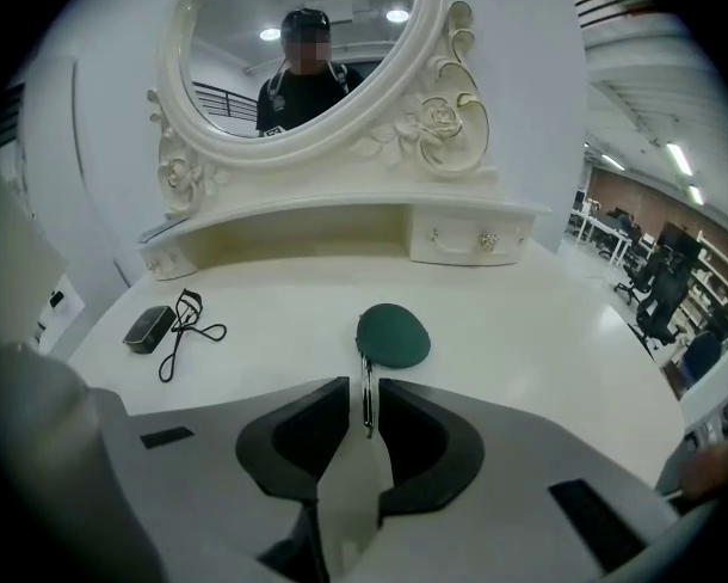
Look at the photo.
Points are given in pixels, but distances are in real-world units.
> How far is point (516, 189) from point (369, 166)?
271 mm
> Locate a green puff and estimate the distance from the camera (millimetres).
(394, 333), 124 mm
